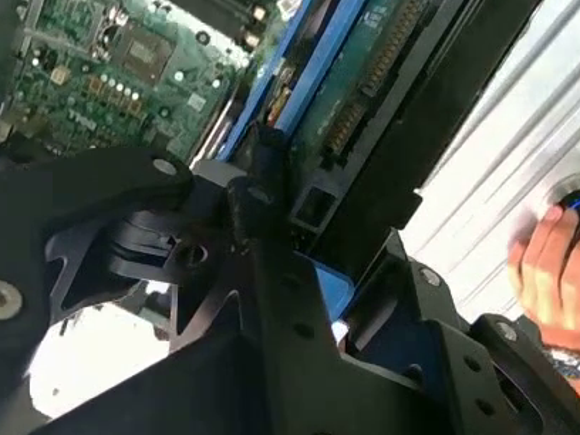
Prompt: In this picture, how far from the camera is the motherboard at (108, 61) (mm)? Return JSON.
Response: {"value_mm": 463}

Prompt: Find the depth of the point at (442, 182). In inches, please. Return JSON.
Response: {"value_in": 20.5}

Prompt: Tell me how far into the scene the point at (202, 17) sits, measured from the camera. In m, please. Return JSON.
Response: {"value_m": 0.434}

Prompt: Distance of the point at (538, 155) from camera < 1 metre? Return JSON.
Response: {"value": true}

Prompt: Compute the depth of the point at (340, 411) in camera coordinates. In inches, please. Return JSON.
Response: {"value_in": 2.8}

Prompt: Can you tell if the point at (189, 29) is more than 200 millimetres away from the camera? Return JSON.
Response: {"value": true}

